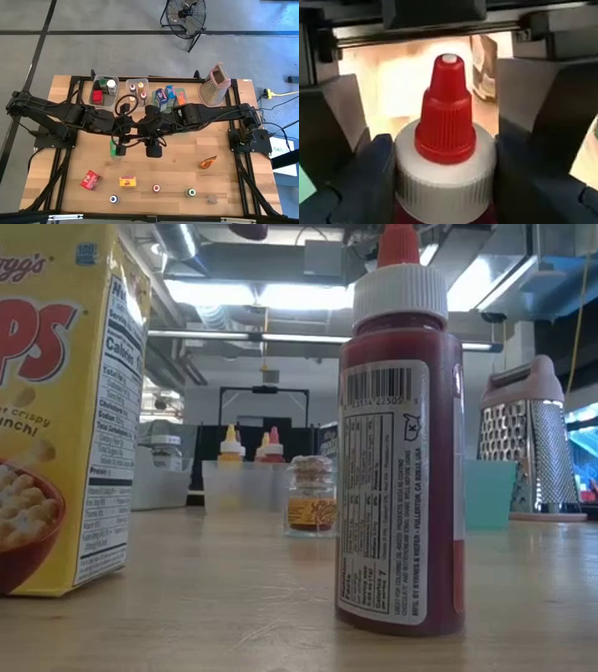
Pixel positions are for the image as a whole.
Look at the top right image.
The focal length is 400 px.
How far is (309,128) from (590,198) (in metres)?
0.065

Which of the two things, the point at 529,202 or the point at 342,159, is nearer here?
the point at 529,202

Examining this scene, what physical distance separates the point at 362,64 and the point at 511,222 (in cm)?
53.9

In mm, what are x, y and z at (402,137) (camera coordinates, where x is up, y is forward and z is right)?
(-7, 103, -12)

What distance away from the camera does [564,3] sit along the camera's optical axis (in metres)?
0.110

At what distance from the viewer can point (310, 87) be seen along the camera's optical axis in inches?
3.56

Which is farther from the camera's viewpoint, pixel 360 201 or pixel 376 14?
pixel 376 14

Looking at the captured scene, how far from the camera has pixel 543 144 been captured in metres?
0.112

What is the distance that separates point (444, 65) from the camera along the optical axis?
88 mm

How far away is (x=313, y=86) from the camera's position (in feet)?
0.303

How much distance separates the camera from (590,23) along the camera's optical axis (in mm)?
106

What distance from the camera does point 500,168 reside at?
9.5 cm

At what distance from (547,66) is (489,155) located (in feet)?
0.087

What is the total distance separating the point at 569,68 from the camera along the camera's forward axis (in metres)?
0.096

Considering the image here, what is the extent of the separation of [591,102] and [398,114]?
442 millimetres

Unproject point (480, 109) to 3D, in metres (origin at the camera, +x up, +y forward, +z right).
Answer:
(0.004, 0.531, 0.041)

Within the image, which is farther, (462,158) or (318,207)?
(462,158)

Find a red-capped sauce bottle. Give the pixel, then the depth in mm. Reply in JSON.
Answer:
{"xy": [440, 124], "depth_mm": 93}
